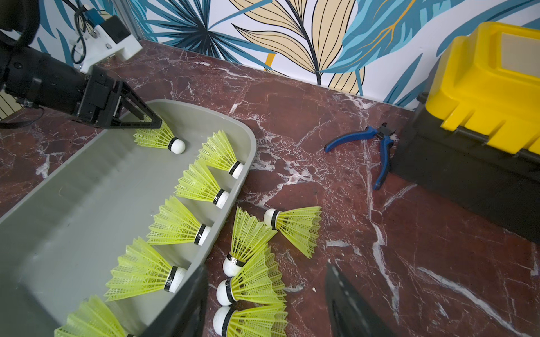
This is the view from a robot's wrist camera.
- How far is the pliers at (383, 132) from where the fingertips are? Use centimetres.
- 37.4 cm
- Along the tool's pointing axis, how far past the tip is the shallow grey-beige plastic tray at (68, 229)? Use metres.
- 0.153 m
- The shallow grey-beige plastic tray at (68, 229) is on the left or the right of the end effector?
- left
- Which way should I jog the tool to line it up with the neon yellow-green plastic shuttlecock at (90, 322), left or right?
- left
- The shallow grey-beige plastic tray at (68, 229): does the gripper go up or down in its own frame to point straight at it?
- down
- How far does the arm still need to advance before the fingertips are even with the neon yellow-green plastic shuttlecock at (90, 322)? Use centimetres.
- 4.3 cm
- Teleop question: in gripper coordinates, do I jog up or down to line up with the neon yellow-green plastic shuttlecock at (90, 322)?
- down
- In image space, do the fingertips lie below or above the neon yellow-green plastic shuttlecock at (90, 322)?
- above
